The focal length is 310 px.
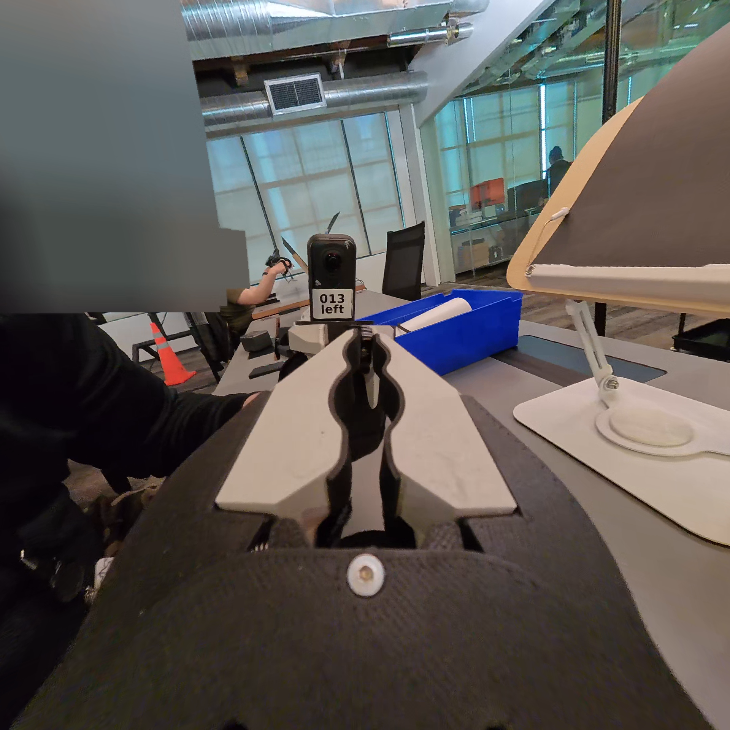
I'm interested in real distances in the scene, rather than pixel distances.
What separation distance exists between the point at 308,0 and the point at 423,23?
1.161 m

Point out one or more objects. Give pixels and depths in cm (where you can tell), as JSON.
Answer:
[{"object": "white roll", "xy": [434, 316]}, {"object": "blue bin", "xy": [454, 351], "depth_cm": 53.6}]

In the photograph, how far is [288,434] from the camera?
3.17 inches

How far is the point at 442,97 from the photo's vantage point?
3.983 meters

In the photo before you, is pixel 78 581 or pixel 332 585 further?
pixel 78 581

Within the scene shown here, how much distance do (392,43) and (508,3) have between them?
1.083 metres

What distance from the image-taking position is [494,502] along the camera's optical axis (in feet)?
0.213

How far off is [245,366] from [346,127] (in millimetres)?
5250

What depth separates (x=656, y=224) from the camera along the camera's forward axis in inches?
9.91

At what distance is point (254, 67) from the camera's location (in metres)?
3.741

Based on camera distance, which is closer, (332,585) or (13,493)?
(332,585)

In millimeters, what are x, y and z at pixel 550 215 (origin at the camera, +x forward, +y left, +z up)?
(374, -227, 183)

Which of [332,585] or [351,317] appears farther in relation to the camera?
[351,317]

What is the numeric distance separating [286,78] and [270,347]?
13.644 ft

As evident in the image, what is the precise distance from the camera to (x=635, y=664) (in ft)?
0.144

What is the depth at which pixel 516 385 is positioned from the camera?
464 mm

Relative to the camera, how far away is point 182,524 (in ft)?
0.197

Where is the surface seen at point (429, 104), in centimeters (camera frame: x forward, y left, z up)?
(425.5, -90.1, 361.6)
